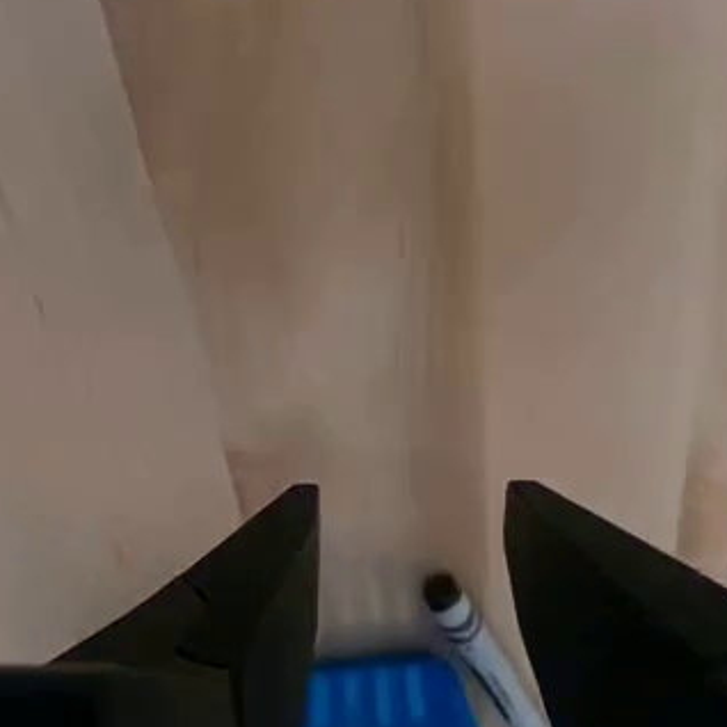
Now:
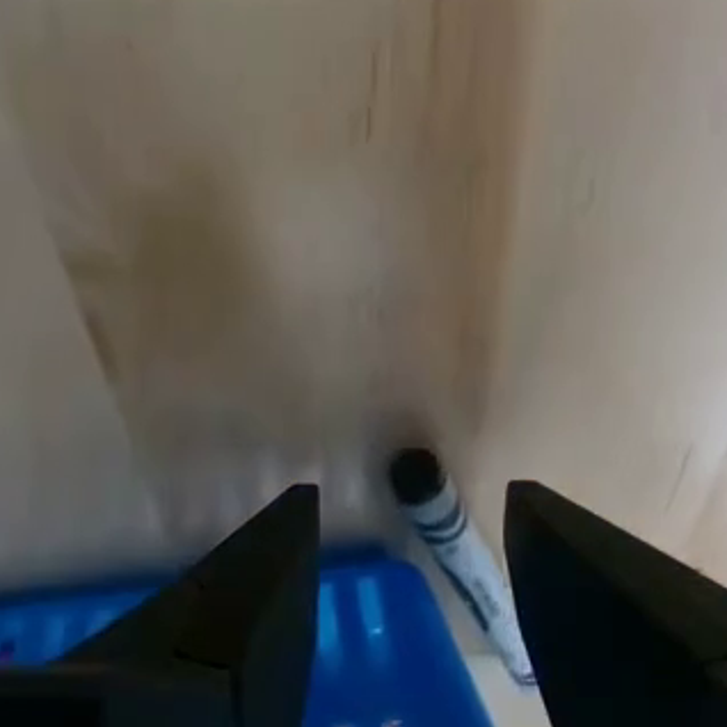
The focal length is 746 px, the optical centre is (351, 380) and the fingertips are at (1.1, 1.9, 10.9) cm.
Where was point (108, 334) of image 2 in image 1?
[246, 494]
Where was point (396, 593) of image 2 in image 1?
[432, 681]
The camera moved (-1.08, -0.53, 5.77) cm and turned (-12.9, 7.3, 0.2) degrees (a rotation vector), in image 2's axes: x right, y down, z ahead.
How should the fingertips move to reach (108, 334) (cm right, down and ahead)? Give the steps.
Match in image 1: (246, 494)
Lens distortion: small
Corrected for the turn = (246, 494) rotated by (12.9, -7.3, -0.2) degrees = (148, 326)
Shift in x = 148 - 108 = 40 px
Pixels from centre = 148 - 351 = -203 px
Depth = (focal length * move right - pixels from centre * move ahead) / shift = (746 * (-1.08) - (-203) * 5.77) / 40 = (-805.68 - (-1171.31)) / 40 = 365.63 / 40 = 9.1 cm
Right of the camera = (x - centre x) * depth / focal length = (108 - 351) * 9.1 / 746 = -3.0 cm
Down from the camera = (y - centre y) * depth / focal length = (334 - 380) * 9.1 / 746 = -0.6 cm
Offset = (right, down, depth) - fingertips = (-3.0, -0.6, 9.1) - (1.1, 1.9, 10.9) = (-4.1, -2.5, -1.8) cm
Between the fingers? no
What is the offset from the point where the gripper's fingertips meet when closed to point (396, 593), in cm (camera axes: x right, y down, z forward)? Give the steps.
Match in image 1: (432, 681)
Lens distortion: small
Corrected for the turn = (432, 681) rotated by (12.9, -7.3, -0.2) degrees = (335, 498)
Shift in y = 498 - 593 = -95 px
Pixels from centre = 498 - 380 = 118 px
Depth = (focal length * move down - pixels from centre * move ahead) / shift = (746 * (-0.53) - 118 * 5.77) / (-95) = (-395.38 - 680.86) / (-95) = -1076.24 / (-95) = 11.3 cm
Right of the camera = (x - centre x) * depth / focal length = (396 - 351) * 11.3 / 746 = 0.7 cm
Down from the camera = (y - centre y) * depth / focal length = (593 - 380) * 11.3 / 746 = 3.2 cm
Offset = (right, down, depth) - fingertips = (0.7, 3.2, 11.3) - (1.1, 1.9, 10.9) = (-0.4, 1.3, 0.4) cm
Between the fingers? maybe
